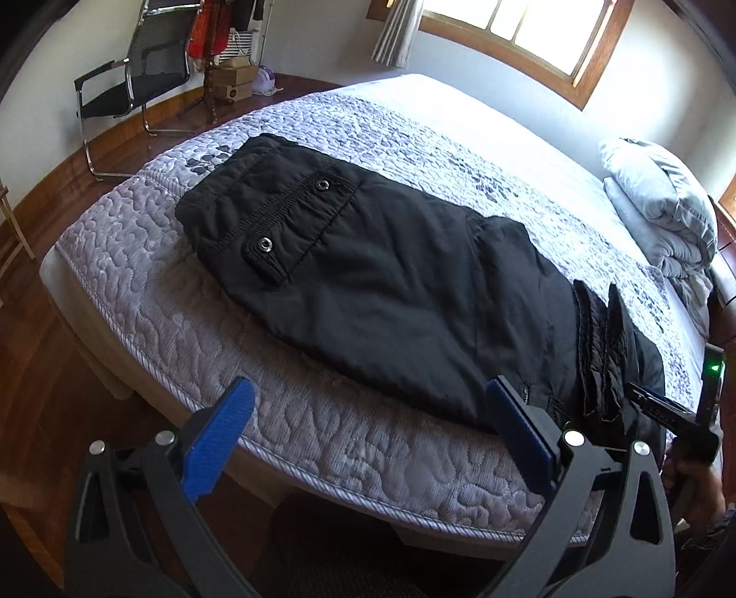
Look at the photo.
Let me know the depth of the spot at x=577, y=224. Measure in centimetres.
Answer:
~59.5 centimetres
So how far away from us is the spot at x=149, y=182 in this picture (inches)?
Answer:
~9.9 inches
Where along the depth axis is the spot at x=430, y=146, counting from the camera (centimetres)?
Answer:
~53.0 centimetres
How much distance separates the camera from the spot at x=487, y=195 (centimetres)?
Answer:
~46.4 centimetres
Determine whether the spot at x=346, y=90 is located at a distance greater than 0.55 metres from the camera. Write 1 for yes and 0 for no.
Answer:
1
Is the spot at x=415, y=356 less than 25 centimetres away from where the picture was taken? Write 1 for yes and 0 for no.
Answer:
1
